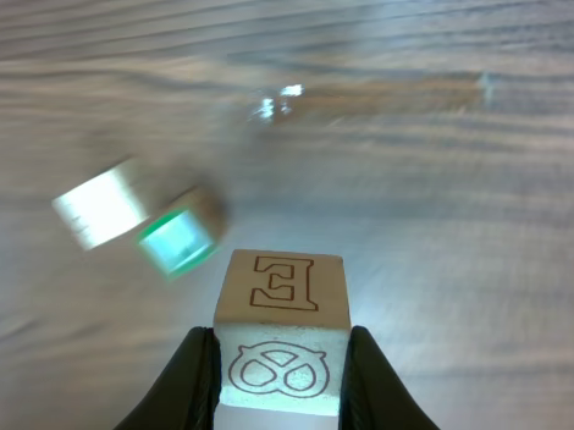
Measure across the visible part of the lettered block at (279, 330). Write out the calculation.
Real span ≈ 2.9 cm
Edges: (213, 324), (347, 337)
Apparent span = sqrt((347 - 213)^2 + (337 - 324)^2) = 135 px
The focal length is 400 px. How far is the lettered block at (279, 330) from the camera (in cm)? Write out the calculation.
Distance from the camera = focal length * real span / apparent span = 400 * 2.9 / 135 = 8.6 cm
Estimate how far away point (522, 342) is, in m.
0.228
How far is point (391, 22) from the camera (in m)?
0.176
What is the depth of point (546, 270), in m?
0.210
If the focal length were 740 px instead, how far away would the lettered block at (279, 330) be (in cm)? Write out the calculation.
Distance from the camera = focal length * real span / apparent span = 740 * 2.9 / 135 = 15.9 cm
